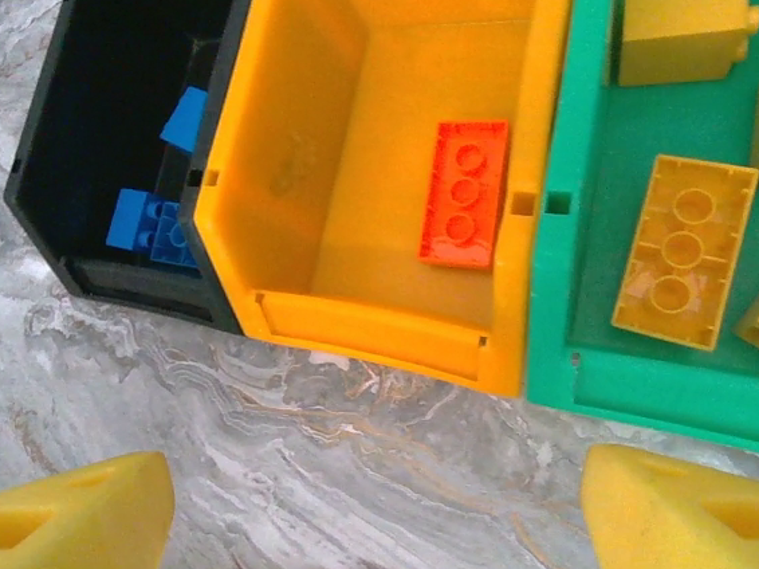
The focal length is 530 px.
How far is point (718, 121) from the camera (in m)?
0.201
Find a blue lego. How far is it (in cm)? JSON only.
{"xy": [179, 133], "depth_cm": 26.8}
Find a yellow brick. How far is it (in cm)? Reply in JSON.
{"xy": [688, 26], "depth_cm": 18.2}
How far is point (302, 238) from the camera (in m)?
0.243
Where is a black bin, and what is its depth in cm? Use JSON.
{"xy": [149, 26], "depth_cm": 29.3}
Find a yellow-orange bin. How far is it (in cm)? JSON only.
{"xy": [370, 47], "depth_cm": 26.9}
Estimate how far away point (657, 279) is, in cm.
17.9
